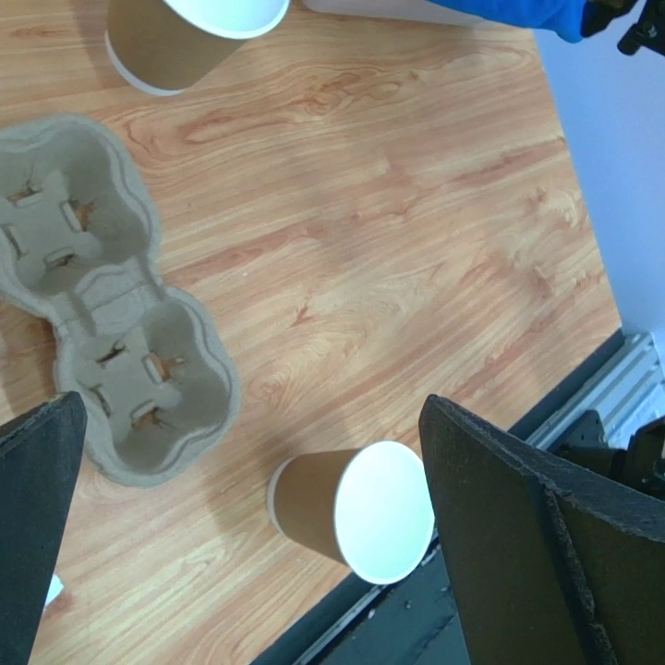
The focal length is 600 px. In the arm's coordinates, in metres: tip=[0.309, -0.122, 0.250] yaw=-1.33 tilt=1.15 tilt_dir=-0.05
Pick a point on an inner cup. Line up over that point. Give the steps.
Inner cup: pixel (383, 518)
Going straight down, the gripper lands at: (26, 433)
Error right in the picture ≈ 0.203 m
Error up in the picture ≈ -0.050 m
Picture right, in the arm's axes = (cos(yaw), sin(yaw)) = (cos(-1.33), sin(-1.33)) = (0.238, -0.971)
Picture up, in the arm's axes = (-sin(yaw), cos(yaw)) = (0.971, 0.238)
Move = error right * picture right + error up * picture up = 0.203 * (0.238, -0.971) + (-0.050) * (0.971, 0.238) = (0.000, -0.209) m
New position = tip + move = (0.309, -0.122) + (0.000, -0.209) = (0.309, -0.331) m
Length of the move = sqrt(0.000^2 + (-0.209)^2) = 0.209 m
Already lined up (within 0.02 m)? 0.209 >= 0.02, so no
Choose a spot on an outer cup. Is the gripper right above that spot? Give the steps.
Outer cup: pixel (346, 495)
Going straight down, the gripper lands at: (26, 433)
Error right in the picture ≈ 0.171 m
Error up in the picture ≈ -0.034 m
Picture right, in the arm's axes = (cos(yaw), sin(yaw)) = (cos(-1.33), sin(-1.33)) = (0.238, -0.971)
Picture up, in the arm's axes = (-sin(yaw), cos(yaw)) = (0.971, 0.238)
Move = error right * picture right + error up * picture up = 0.171 * (0.238, -0.971) + (-0.034) * (0.971, 0.238) = (0.008, -0.174) m
New position = tip + move = (0.309, -0.122) + (0.008, -0.174) = (0.317, -0.296) m
Length of the move = sqrt(0.008^2 + (-0.174)^2) = 0.174 m
Lined up (within 0.02 m)? 0.174 >= 0.02, so no
